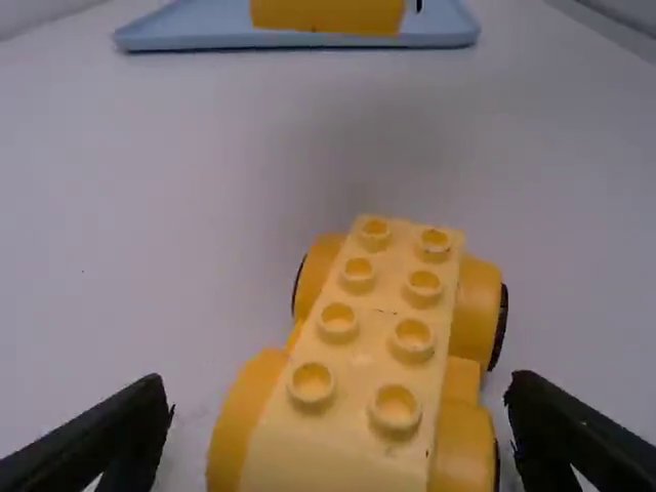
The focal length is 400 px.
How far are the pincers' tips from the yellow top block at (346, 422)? 2cm in a straight line.
